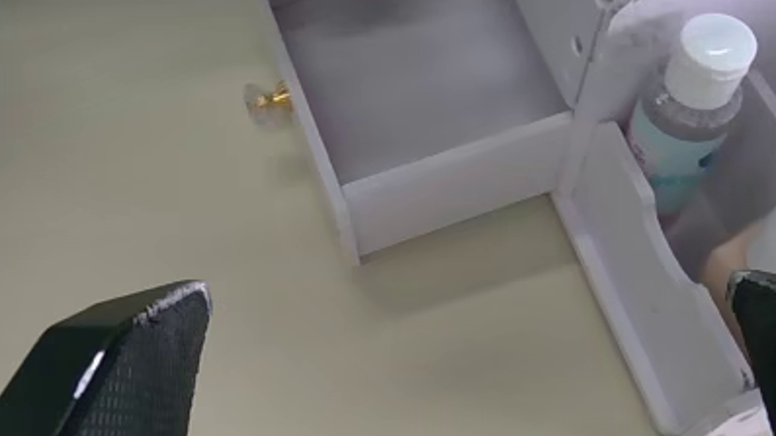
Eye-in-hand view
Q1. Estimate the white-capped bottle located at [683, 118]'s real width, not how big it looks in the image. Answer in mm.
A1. It's about 27 mm across.

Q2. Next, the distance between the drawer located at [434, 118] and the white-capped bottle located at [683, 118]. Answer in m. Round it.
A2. It comes to 0.12 m.

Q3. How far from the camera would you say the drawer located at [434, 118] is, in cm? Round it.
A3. Approximately 33 cm.

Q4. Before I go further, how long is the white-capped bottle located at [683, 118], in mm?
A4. I make the white-capped bottle located at [683, 118] about 60 mm.

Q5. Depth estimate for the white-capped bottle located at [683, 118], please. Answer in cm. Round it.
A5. The depth is 24 cm.

